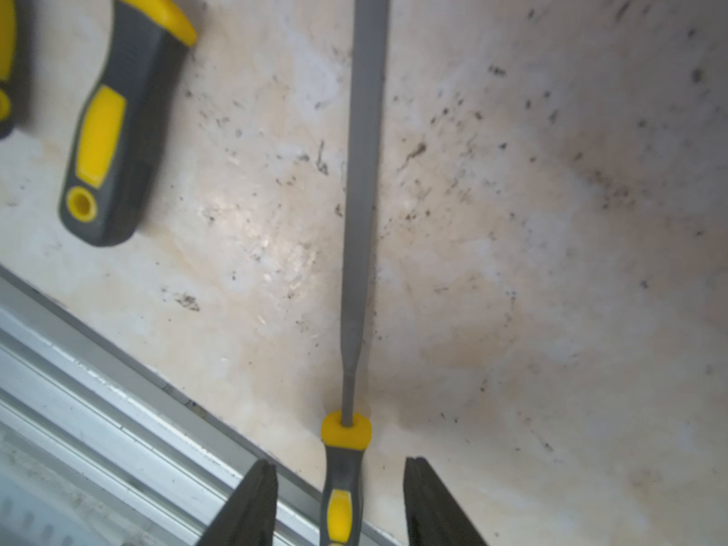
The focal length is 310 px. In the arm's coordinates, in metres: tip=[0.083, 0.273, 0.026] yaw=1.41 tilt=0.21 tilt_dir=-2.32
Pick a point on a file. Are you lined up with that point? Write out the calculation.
File: pixel (362, 188)
Spot straight below the gripper: (348, 438)
Gap right in the picture ≈ 0.002 m
Gap up in the picture ≈ 0.074 m
Picture right, in the arm's axes = (cos(yaw), sin(yaw)) = (cos(1.41), sin(1.41)) = (0.160, 0.987)
Picture up, in the arm's axes = (-sin(yaw), cos(yaw)) = (-0.987, 0.160)
Move = gap right × picture right + gap up × picture up = 0.002 × (0.160, 0.987) + 0.074 × (-0.987, 0.160) = (-0.073, 0.014) m
Target = tip + move = (0.083, 0.273) + (-0.073, 0.014) = (0.010, 0.287) m
Distance to move = √((-0.073)² + 0.014²) = 0.074 m
Lined up (within 0.02 m)? 0.074 ≥ 0.02, so no
